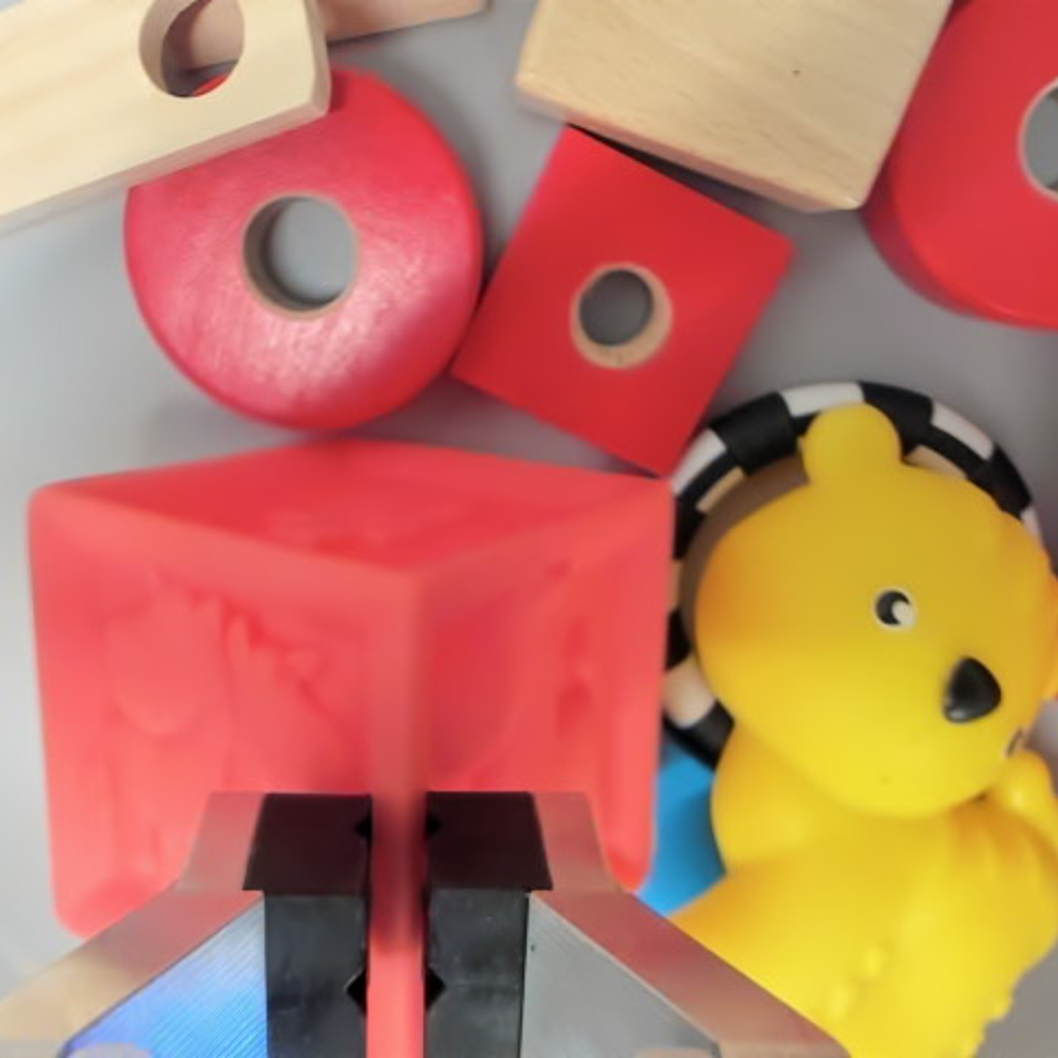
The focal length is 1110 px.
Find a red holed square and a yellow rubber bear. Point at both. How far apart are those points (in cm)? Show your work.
Red holed square: pixel (605, 214), depth: about 14.8 cm
Yellow rubber bear: pixel (882, 644), depth: about 13.4 cm
Gap in the image plane: about 6.4 cm
Depth gap = 14.8 - 13.4 = 1.4 cm
Total distance = sqrt(gap in the image plane^2 + depth gap^2) = sqrt(6.4^2 + 1.4^2) = 6.6 cm
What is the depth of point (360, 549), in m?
0.105
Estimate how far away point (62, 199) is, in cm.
14.4
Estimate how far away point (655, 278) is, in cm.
15.1
